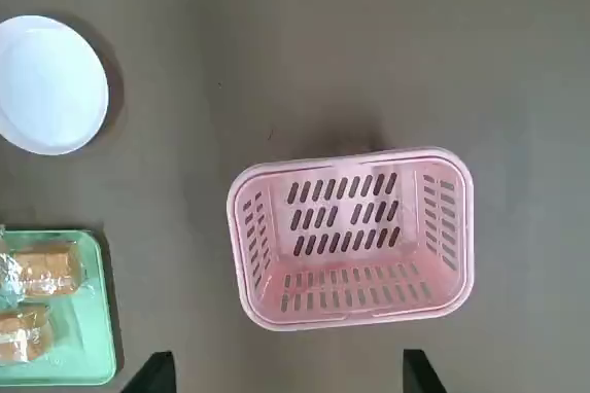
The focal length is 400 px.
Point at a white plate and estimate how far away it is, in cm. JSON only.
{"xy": [46, 93], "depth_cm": 56.4}
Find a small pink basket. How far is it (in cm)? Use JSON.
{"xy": [357, 240], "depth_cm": 61.3}
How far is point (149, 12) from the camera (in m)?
0.54
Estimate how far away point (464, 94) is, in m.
0.56
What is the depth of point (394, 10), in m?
0.54
